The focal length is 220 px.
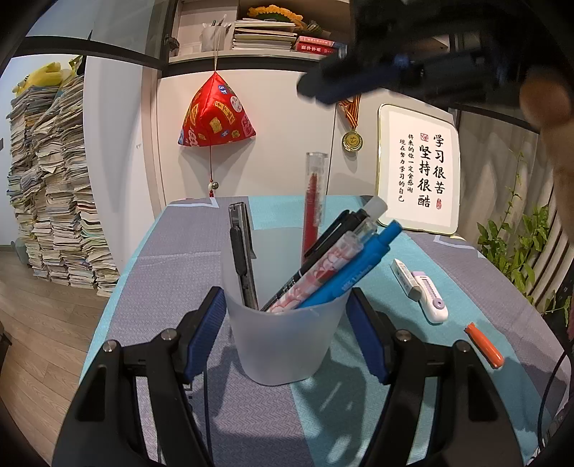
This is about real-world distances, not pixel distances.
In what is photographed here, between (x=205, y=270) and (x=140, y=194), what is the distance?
462mm

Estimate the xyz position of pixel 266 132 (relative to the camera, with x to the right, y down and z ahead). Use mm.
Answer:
(-60, -281, 562)

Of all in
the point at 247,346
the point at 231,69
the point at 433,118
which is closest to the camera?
the point at 247,346

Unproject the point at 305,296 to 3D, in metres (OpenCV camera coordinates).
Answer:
(0.008, 0.030, 0.103)

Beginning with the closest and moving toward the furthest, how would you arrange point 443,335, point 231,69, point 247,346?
point 247,346 < point 443,335 < point 231,69

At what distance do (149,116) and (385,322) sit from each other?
0.678 metres

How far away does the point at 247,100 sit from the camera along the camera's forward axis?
50.4 cm

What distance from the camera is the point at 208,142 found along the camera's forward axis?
477mm

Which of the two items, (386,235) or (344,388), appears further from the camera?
(344,388)

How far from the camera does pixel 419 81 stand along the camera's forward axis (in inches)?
3.08

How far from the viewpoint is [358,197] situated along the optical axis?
47.2cm

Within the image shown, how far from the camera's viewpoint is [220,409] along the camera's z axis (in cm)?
11.0

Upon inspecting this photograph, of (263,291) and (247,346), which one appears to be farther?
(263,291)

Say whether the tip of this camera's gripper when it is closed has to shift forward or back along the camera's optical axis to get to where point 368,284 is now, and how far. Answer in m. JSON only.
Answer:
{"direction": "forward", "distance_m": 0.106}

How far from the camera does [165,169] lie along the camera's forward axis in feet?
1.838

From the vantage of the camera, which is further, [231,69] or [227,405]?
[231,69]

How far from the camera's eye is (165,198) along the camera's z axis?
605mm

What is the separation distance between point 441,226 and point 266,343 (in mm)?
397

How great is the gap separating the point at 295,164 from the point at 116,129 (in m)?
0.538

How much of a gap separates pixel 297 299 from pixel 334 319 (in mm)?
22

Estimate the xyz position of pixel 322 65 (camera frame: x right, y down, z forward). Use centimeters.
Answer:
(1.6, -7.8, 7.9)

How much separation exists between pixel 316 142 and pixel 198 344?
0.620 meters

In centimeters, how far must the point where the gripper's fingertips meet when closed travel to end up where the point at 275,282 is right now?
1.8

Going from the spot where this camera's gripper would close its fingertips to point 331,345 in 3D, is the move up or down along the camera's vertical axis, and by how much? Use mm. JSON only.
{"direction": "down", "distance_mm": 59}

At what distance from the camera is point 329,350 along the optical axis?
0.535 ft

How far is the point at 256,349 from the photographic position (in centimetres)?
10.7

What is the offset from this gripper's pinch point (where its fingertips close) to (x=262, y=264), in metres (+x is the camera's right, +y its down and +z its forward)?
(-0.016, -0.016, 0.008)
